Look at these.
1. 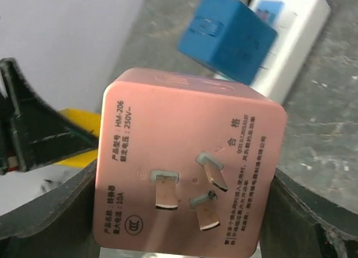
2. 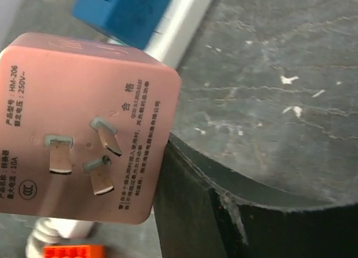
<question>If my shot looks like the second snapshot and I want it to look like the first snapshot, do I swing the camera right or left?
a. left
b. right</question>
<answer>a.</answer>
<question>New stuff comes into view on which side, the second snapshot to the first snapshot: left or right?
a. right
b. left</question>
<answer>b.</answer>
